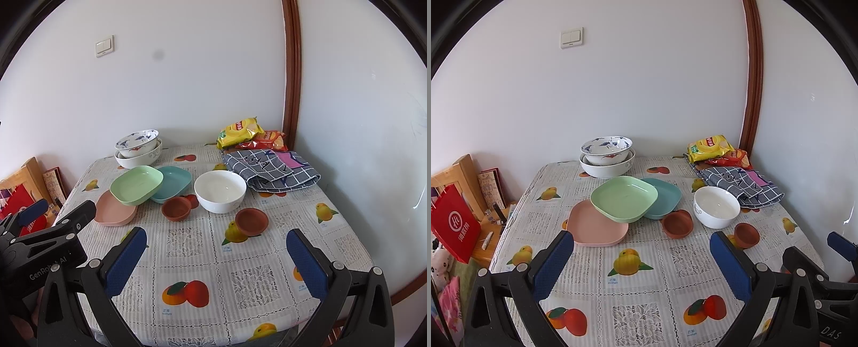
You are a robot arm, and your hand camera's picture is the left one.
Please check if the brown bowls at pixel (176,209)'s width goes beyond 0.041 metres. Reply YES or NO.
YES.

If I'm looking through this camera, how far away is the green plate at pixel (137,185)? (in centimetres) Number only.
43.8

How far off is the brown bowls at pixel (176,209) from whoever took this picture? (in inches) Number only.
15.4

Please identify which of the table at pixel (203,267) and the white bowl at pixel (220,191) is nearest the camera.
table

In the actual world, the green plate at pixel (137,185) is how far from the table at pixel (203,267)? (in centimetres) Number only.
29.8

